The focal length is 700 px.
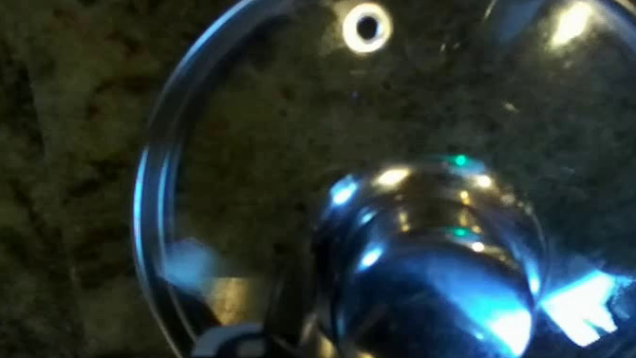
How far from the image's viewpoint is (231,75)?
179 mm

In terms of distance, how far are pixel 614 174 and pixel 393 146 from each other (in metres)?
0.060

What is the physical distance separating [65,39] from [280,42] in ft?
0.175

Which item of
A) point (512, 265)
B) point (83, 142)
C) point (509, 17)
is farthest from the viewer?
point (83, 142)

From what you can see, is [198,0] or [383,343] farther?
[198,0]

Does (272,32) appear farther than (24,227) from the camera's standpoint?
No

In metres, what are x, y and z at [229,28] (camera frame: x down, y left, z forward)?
(-0.035, 0.020, 0.166)

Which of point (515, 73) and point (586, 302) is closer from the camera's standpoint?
point (515, 73)

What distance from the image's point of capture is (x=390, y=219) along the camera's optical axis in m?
0.148

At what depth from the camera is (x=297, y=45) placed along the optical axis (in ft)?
0.574

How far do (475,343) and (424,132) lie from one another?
60 mm

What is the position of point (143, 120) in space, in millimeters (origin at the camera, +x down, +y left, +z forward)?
(-15, 45, 186)

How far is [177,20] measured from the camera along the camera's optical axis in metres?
0.176

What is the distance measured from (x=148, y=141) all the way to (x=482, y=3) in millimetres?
91

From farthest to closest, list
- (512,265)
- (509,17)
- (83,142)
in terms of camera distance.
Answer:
(83,142) → (509,17) → (512,265)

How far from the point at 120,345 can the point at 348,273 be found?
0.098m

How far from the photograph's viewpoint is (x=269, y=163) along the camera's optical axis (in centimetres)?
18.7

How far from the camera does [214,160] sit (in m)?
0.187

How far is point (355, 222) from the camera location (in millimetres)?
153

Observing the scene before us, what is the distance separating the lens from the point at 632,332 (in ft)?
0.647

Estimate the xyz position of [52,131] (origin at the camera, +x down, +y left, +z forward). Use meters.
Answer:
(-0.012, 0.069, 0.188)

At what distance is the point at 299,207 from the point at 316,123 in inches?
0.95

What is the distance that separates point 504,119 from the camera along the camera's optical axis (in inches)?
7.03
